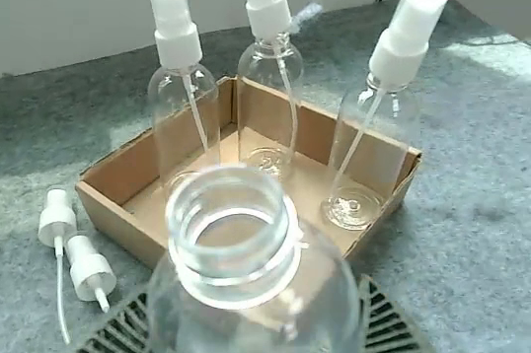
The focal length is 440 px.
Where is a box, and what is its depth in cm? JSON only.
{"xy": [121, 195], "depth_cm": 30.7}
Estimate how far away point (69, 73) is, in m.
0.440
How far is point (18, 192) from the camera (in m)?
0.327
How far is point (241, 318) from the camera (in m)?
0.089
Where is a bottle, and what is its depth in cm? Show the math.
Position in the image: (380, 108)
Edges: (345, 95), (417, 112)
Apparent span = √((417 − 345)² + (112 − 95)²) = 74 px
Real span ≈ 3.8 cm
Distance from the camera = focal length × real span / apparent span = 440 × 3.8 / 74 = 22.6 cm
